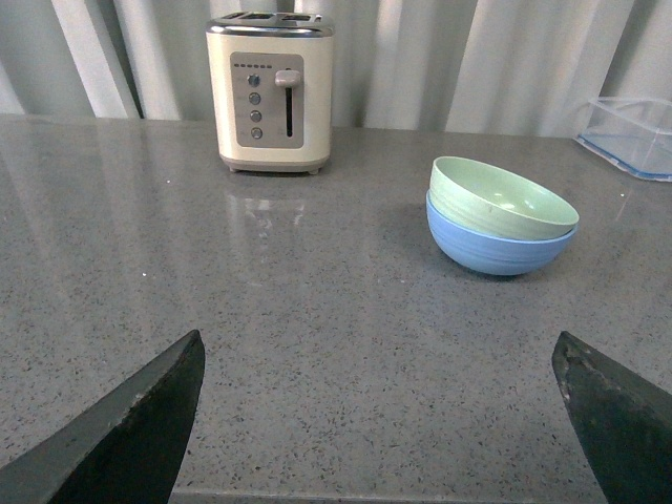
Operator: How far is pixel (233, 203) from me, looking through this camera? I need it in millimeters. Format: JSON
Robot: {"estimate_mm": 498}
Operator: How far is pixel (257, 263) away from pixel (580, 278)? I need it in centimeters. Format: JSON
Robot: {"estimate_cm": 30.4}
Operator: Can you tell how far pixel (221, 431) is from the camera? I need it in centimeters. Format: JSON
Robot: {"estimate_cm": 24.3}
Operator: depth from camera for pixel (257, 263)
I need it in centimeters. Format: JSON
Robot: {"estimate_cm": 39.3}
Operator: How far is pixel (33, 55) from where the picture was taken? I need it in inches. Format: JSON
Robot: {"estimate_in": 29.2}
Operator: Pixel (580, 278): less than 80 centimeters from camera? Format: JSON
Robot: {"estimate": true}
